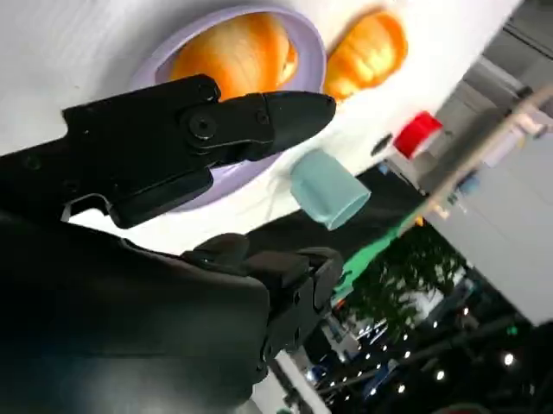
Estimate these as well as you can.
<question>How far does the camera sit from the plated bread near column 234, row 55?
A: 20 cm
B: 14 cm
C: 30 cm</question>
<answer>A</answer>
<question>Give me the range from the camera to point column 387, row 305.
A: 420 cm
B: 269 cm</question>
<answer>A</answer>
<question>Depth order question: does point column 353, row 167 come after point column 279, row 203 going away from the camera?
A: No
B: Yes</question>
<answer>B</answer>
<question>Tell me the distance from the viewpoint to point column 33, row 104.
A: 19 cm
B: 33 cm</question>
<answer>A</answer>
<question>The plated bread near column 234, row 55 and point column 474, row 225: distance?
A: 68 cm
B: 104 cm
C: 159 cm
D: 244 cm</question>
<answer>D</answer>
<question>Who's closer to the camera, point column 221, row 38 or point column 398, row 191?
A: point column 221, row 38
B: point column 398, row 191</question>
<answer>A</answer>
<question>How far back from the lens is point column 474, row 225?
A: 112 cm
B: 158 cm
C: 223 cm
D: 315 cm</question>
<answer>C</answer>
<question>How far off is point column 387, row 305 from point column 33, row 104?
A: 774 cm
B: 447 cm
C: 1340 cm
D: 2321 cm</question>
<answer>B</answer>
